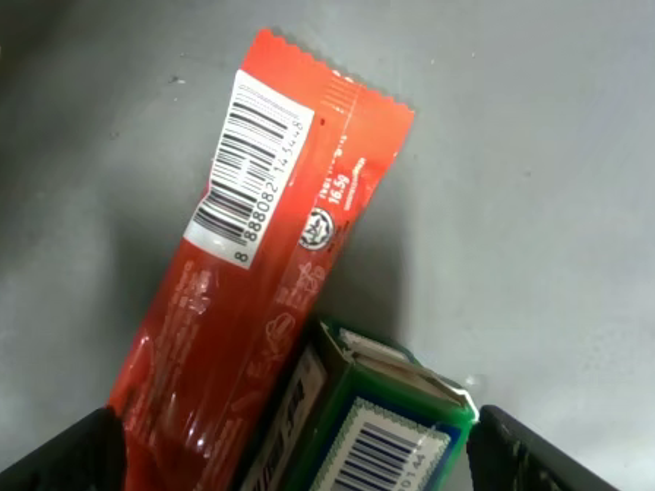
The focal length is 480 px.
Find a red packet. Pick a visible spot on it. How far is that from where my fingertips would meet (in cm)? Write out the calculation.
Where the fingertips would meet: at (292, 432), depth ≈ 9.5 cm
Red packet: at (315, 132), depth ≈ 9.7 cm
Forward = object depth - fingertip depth = 9.7 - 9.5 = 0.2 cm
Right of the fingertips ≈ 0.5 cm
Down from the fingertips ≈ -6.1 cm
Straight-line distance = sqrt(forward^2 + right^2 + down^2) = sqrt(0.2^2 + 0.5^2 + (-6.1)^2) = 6.1 cm
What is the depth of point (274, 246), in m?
0.094
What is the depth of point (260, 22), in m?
0.094
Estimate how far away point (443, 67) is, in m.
0.102
